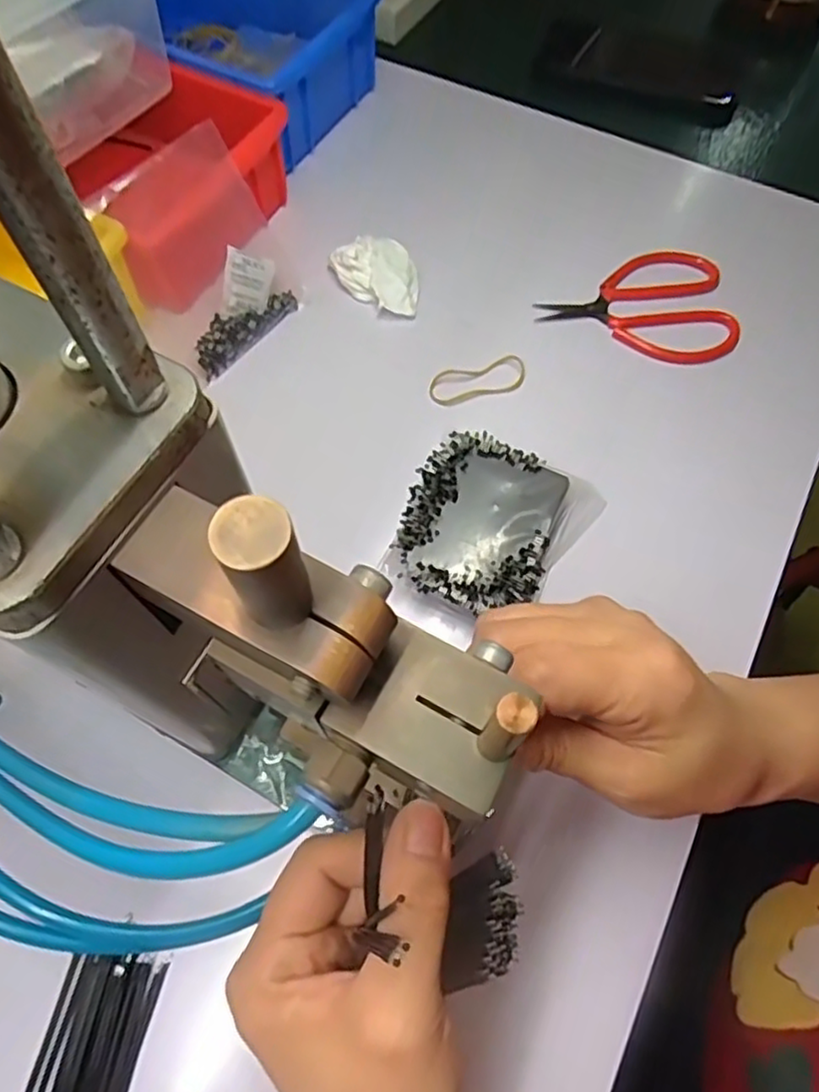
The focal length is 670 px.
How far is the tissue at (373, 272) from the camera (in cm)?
40.5
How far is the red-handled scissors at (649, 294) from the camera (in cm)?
40.3
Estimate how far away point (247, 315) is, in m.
0.366
